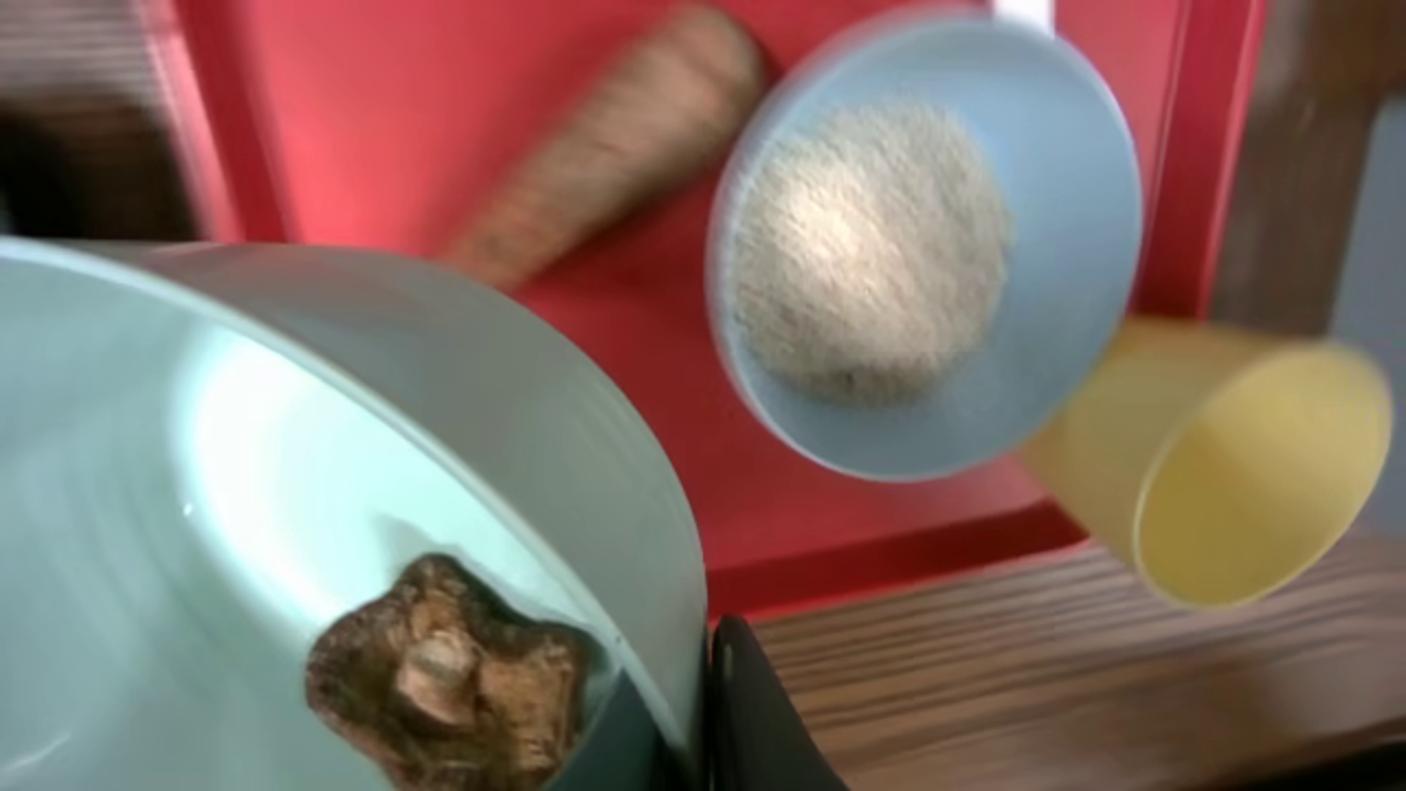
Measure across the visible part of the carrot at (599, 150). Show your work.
Actual size ≈ 2.8 cm
Edges: (567, 117), (649, 200)
Size in the image = √((649 − 567)² + (200 − 117)²) = 117 px
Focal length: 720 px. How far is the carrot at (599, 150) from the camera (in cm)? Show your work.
Depth = focal length × actual size / size in the image = 720 × 2.8 / 117 = 17.2 cm
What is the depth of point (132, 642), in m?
0.11
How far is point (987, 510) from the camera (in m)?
0.27
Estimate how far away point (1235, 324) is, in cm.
26.9
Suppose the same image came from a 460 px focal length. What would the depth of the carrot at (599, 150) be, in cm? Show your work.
Depth = focal length × actual size / size in the image = 460 × 2.8 / 117 = 11.0 cm
